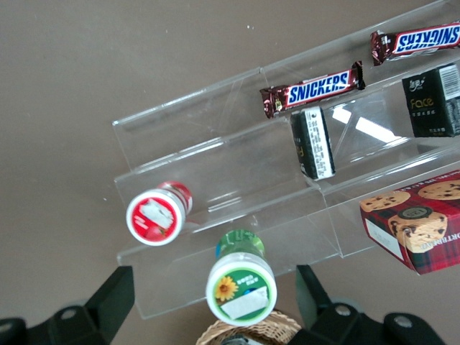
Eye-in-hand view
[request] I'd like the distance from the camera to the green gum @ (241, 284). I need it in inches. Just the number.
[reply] 8.3
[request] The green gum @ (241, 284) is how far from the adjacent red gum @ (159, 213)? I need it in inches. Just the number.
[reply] 4.2
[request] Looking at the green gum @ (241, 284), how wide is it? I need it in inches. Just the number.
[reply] 2.0
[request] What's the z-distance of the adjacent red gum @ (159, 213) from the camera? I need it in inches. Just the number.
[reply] 10.5
